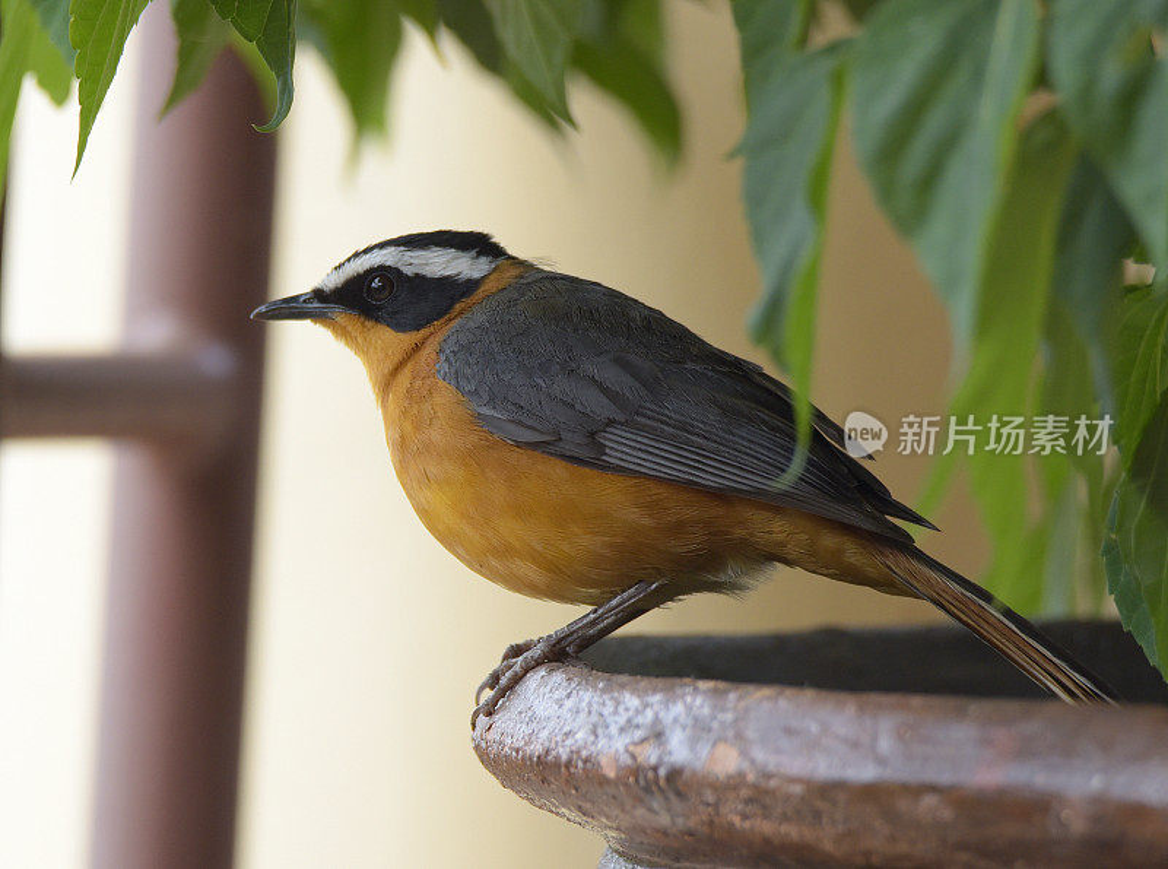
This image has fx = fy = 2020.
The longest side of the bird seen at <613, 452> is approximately 0.19 m.
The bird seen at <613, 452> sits 0.39 m from the camera.
